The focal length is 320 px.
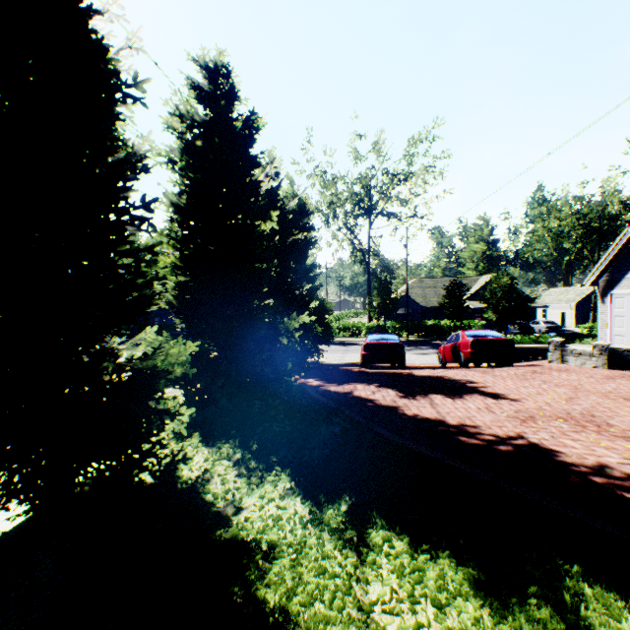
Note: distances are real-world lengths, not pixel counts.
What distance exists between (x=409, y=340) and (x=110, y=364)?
101ft

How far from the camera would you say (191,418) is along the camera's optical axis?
8.30 m

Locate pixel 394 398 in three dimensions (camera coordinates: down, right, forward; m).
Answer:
(2.14, 2.04, 8.11)

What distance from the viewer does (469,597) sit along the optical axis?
2.85 metres

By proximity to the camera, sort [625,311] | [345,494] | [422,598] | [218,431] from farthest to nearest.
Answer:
1. [625,311]
2. [218,431]
3. [345,494]
4. [422,598]

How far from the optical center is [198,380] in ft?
27.7

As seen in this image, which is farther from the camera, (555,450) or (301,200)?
(301,200)

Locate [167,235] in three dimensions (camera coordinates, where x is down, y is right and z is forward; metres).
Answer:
(-2.28, -4.24, 9.08)

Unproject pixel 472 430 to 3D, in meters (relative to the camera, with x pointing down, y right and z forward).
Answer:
(2.19, 2.99, 5.96)

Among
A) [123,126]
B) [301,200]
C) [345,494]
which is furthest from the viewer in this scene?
[301,200]

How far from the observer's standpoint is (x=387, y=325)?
37312mm

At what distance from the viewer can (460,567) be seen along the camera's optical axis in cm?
314

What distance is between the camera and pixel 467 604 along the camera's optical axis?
2.79 m

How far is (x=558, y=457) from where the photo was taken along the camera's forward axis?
16.1 feet

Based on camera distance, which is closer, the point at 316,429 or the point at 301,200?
the point at 316,429

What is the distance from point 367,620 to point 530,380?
904cm

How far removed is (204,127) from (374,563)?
10.7 metres

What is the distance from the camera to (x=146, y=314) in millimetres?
5090

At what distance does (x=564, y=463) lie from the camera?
473 cm

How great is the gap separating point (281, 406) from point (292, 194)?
16.4 meters

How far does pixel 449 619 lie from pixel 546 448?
11.9 ft

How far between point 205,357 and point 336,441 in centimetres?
533

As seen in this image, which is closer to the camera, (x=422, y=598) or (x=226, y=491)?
(x=422, y=598)
